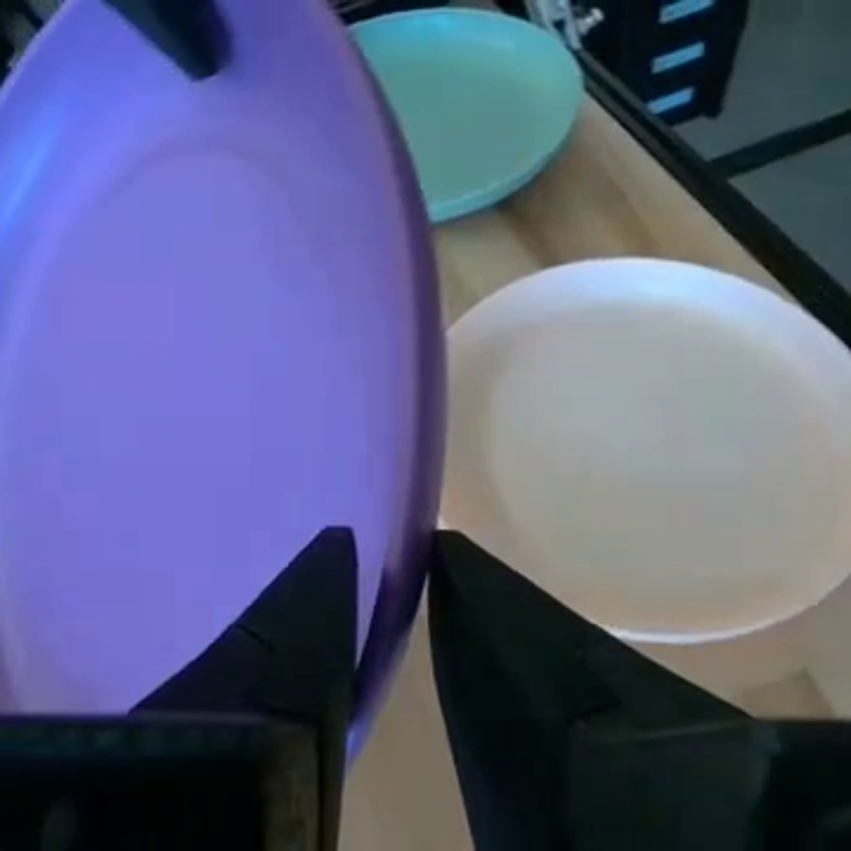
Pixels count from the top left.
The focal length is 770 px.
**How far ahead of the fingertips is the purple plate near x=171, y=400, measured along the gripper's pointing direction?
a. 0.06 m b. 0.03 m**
a

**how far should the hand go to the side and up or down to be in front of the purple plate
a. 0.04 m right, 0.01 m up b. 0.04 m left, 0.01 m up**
b

